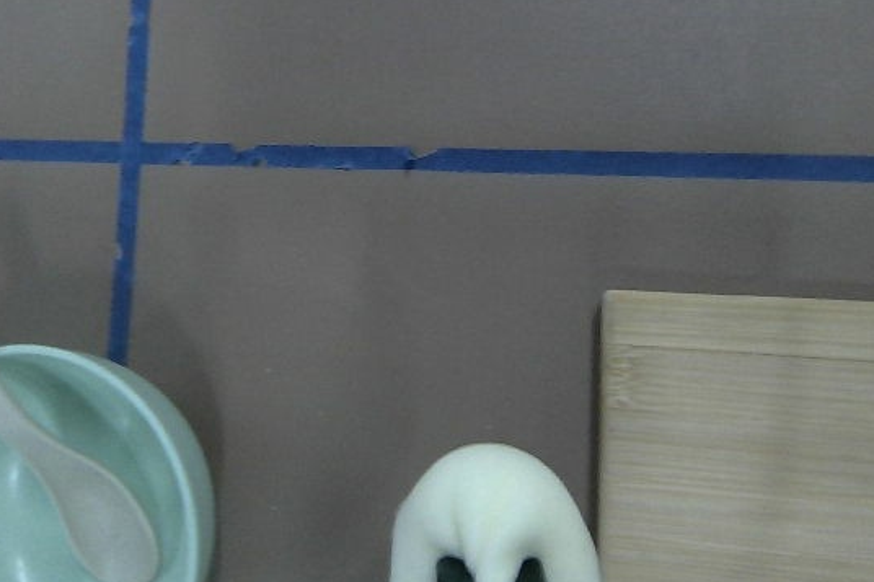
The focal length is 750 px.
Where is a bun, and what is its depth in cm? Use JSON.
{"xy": [493, 512], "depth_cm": 18.2}
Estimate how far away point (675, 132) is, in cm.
29.5
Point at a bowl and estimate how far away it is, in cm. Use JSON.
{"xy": [183, 476], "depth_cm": 26.4}
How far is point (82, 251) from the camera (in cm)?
33.9
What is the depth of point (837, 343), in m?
0.264
